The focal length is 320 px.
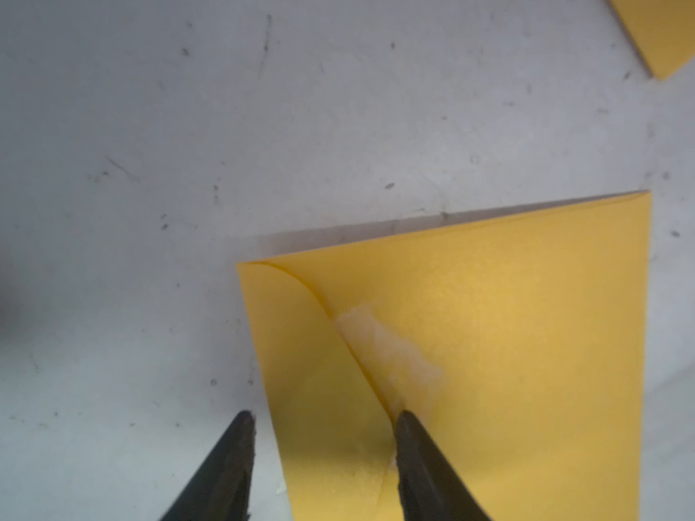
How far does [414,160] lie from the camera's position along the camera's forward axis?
8.7cm

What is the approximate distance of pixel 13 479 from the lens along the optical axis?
0.13 m

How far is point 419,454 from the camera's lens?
0.08 metres

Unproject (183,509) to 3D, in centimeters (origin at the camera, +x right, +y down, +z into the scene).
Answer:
(-3.2, 4.5, 6.1)

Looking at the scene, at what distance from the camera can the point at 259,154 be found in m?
0.09

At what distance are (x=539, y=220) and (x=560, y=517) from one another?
90 millimetres

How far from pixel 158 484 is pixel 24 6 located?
15.8 centimetres

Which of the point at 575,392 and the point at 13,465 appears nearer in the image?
the point at 575,392

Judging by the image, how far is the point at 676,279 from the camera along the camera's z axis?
0.297 feet

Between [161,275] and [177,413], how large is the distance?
0.05 meters

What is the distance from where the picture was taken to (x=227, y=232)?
0.313ft

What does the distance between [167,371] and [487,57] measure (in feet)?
0.44

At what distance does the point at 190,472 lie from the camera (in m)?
0.12

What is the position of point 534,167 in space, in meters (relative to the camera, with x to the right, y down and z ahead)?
(0.048, -0.023, 0.085)

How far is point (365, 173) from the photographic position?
0.09m

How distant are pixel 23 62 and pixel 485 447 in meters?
0.17

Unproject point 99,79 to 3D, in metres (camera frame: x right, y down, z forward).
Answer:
(-0.072, -0.049, 0.086)

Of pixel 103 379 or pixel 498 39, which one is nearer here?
pixel 498 39

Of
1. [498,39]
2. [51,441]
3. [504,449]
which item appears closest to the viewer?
[498,39]

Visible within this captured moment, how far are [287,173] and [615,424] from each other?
118 millimetres

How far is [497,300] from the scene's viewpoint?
8.8 cm

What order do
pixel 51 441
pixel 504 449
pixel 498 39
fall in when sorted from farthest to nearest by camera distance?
pixel 51 441 → pixel 504 449 → pixel 498 39
